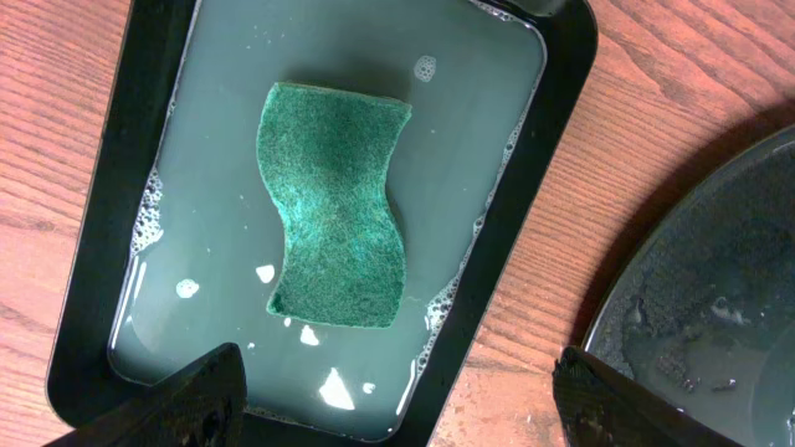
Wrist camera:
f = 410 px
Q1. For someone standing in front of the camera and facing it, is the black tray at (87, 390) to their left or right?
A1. right

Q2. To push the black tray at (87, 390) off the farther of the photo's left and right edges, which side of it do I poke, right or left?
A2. left

